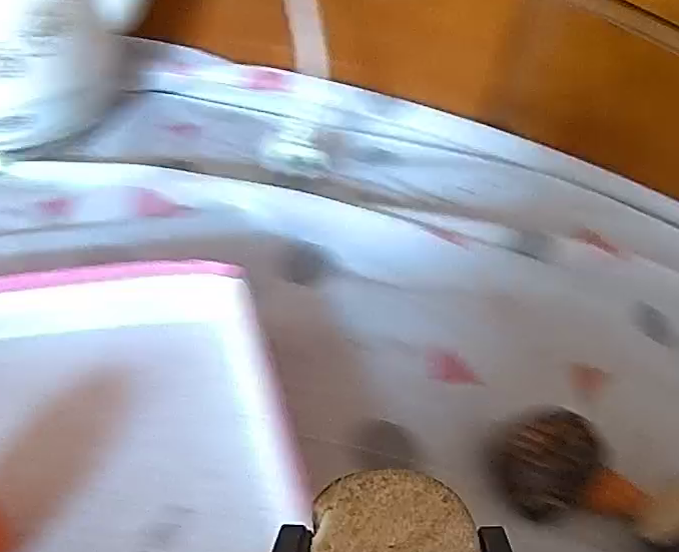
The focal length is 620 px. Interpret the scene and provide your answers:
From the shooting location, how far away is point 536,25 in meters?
0.414

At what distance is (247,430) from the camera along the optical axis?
235 mm

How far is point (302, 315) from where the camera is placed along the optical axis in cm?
29.5

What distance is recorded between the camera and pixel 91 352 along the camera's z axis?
0.250m

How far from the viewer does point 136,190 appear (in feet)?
1.061

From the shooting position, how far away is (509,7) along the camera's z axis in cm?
41.1

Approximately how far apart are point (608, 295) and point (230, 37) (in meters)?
0.337

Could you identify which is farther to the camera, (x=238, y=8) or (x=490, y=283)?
(x=238, y=8)

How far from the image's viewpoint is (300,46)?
455 millimetres

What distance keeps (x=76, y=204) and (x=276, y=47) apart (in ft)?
0.701

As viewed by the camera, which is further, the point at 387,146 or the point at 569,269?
the point at 387,146

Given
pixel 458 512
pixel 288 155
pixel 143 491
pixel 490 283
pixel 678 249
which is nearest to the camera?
pixel 458 512

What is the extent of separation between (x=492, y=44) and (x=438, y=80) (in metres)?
0.051

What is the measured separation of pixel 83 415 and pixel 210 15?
1.124 feet

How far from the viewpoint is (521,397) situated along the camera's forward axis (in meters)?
0.286

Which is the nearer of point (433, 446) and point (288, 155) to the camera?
point (433, 446)

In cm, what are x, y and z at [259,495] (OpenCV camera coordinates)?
(-3.0, 7.9, 21.3)

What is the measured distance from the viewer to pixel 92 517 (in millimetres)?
193

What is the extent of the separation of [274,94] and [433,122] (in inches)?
4.67

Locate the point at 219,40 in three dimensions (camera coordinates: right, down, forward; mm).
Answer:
(-96, -190, 461)

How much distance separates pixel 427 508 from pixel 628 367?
26.1 centimetres

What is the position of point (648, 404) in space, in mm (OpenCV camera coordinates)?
(171, 67, 305)

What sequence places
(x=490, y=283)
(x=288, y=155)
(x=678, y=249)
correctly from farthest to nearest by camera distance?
(x=678, y=249)
(x=288, y=155)
(x=490, y=283)
